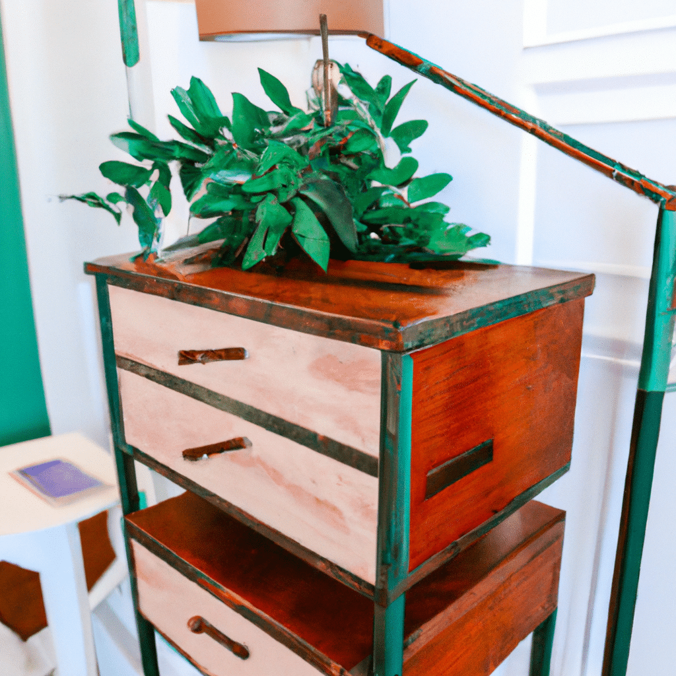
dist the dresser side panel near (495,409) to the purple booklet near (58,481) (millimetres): 819
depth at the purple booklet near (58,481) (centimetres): 142.4
